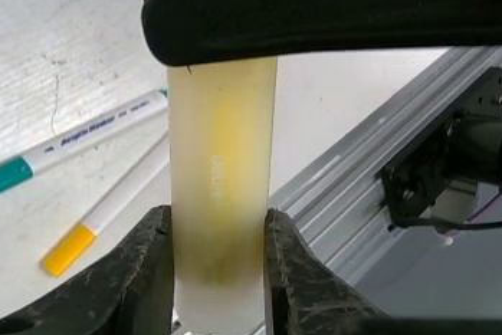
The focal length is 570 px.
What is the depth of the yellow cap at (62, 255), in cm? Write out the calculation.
Physical size ≈ 3.1 cm
Edges: (47, 271), (89, 230)
Size in pixels = √((89 − 47)² + (271 − 230)²) = 59 px
Distance = focal length × physical size / size in pixels = 570 × 3.1 / 59 = 29.9 cm
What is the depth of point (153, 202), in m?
0.344
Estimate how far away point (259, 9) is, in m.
0.100
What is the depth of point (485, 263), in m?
0.659
